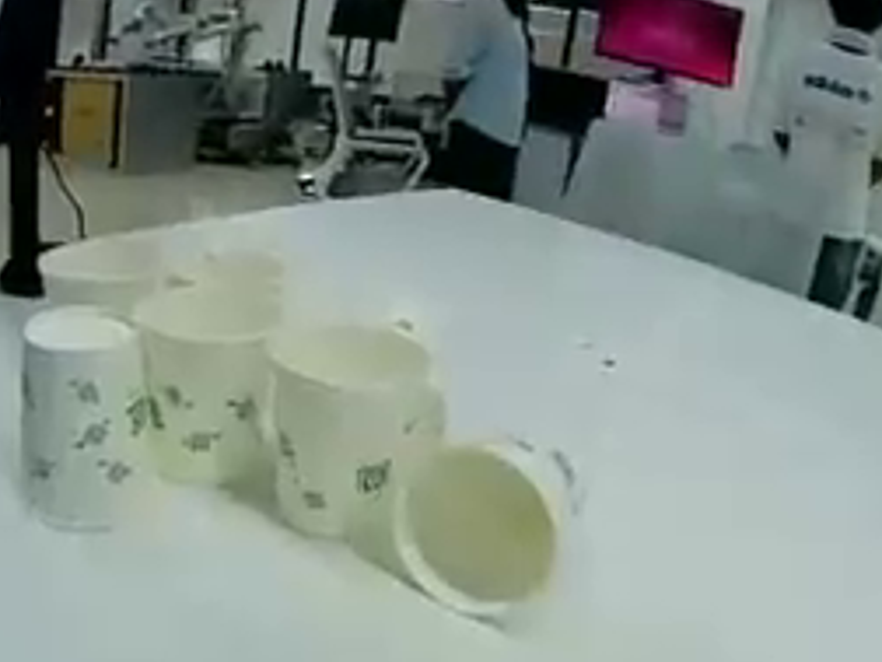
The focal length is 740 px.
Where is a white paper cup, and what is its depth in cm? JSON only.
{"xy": [208, 331], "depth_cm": 33.6}
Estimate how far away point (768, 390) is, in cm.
61.0
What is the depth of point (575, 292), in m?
0.809
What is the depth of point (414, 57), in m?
5.077
